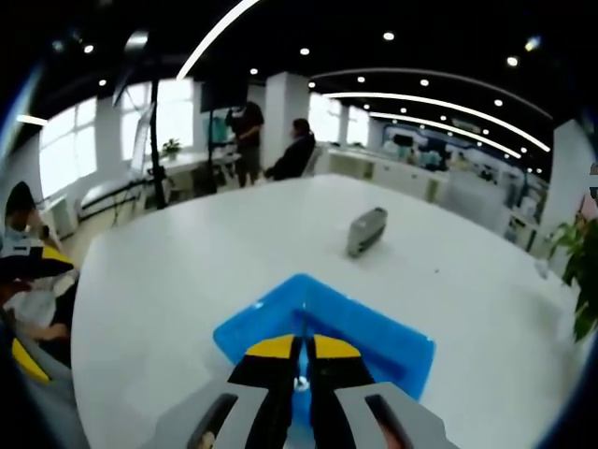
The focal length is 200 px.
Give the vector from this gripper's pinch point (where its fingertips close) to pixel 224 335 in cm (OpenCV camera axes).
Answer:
(-7.1, 2.3, 2.6)

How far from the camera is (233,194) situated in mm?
668

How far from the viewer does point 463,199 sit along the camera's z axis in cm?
99.1

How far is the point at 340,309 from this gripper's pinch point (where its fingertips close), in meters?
0.083

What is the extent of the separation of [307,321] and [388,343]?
98 millimetres

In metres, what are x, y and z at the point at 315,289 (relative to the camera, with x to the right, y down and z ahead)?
(0.016, 0.055, 0.213)

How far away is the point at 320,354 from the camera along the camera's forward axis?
0.080m

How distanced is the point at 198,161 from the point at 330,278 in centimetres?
195.0

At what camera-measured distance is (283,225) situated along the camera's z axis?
1.501ft

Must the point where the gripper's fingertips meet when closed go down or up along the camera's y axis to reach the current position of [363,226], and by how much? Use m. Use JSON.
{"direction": "up", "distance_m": 0.083}

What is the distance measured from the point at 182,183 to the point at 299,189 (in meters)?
2.402

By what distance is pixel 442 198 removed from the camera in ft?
3.551

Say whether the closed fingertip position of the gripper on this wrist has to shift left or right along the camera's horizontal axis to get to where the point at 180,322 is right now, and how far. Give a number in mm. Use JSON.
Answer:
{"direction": "left", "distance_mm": 157}

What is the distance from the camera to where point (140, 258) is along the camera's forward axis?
30.2cm

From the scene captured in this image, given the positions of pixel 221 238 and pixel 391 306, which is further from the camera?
pixel 221 238

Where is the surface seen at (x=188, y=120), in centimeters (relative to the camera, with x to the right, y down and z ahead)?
(-222.8, -235.2, 293.9)

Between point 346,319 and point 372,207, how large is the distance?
0.508 m

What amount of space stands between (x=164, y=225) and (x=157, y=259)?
16.6 cm

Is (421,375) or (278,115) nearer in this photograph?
(421,375)

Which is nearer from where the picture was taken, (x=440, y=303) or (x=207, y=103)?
(x=440, y=303)

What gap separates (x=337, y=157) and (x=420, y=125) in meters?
3.538

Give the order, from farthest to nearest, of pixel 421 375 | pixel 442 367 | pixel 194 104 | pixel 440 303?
1. pixel 194 104
2. pixel 440 303
3. pixel 442 367
4. pixel 421 375

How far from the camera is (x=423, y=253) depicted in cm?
38.0

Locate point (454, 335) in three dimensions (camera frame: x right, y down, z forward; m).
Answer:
(0.216, 0.135, 0.193)

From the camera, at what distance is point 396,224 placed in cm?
50.9

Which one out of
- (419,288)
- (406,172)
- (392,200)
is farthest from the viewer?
(406,172)

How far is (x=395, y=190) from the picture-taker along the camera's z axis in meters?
2.245
